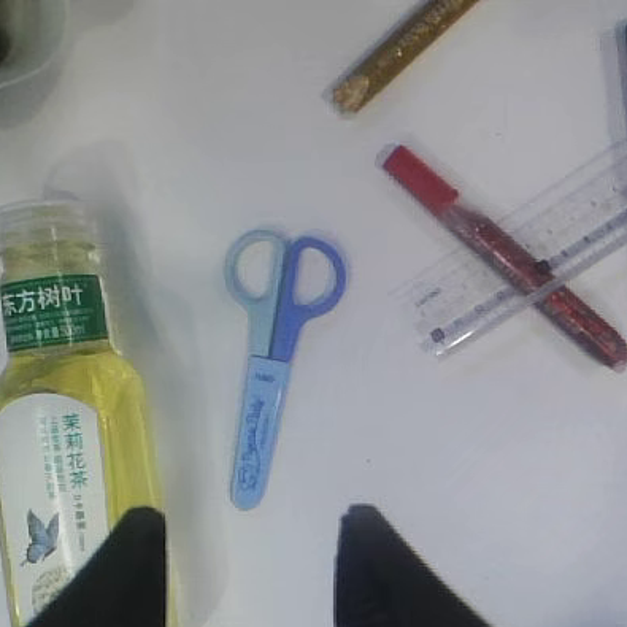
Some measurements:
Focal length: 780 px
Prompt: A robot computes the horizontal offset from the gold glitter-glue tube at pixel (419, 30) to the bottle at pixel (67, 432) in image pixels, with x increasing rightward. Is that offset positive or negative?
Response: negative

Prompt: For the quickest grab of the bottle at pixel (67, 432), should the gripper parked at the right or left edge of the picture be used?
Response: left

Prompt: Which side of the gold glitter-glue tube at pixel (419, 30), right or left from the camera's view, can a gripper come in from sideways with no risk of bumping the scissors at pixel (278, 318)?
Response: right

